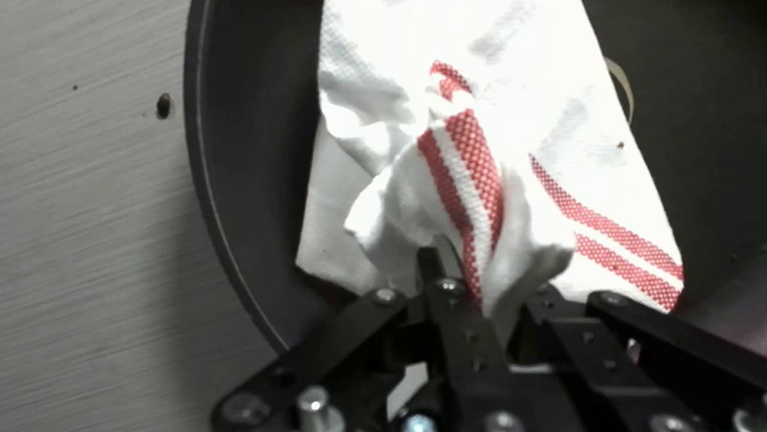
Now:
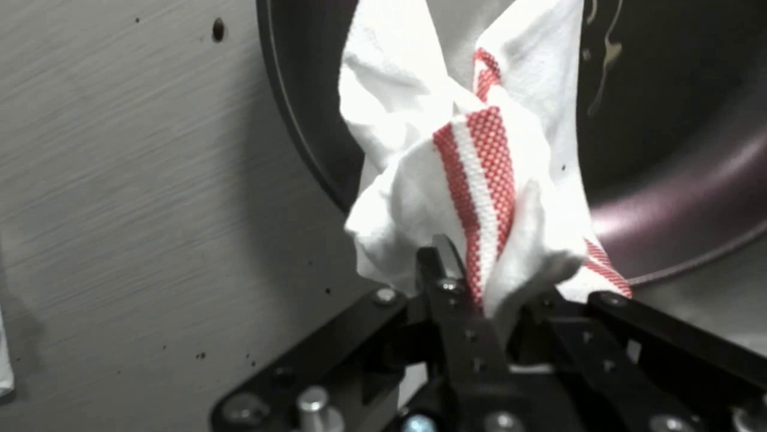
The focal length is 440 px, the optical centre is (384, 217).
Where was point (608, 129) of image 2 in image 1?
hidden
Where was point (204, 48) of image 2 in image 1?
[146, 124]
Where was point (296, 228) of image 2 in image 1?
[231, 346]
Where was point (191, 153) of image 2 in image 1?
[116, 242]
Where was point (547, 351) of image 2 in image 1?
on the gripper
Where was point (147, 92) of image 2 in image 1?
[75, 167]
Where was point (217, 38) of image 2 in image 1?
[161, 115]
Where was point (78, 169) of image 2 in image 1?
out of view
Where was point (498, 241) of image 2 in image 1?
moved
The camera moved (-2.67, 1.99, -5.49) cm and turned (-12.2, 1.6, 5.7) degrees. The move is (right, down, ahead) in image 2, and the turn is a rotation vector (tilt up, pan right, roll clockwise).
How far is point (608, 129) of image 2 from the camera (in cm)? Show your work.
Match in image 1: hidden, so can't triangulate
Depth by eye: about 27.2 cm
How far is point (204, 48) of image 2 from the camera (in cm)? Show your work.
Match in image 1: (146, 124)
Lens distortion: small
With the camera's turn undone = (146, 124) rotated by (12.2, -1.6, -5.7) degrees = (100, 45)
Parallax in x = 100 - 204 = -104 px
Pixels from centre = 100 - 384 = -284 px
Depth = (focal length * move right - pixels from centre * move ahead) / parallax = (440 * (-2.67) - (-284) * (-5.49)) / (-104) = (-1174.8 - 1559.16) / (-104) = -2733.96 / (-104) = 26.3 cm
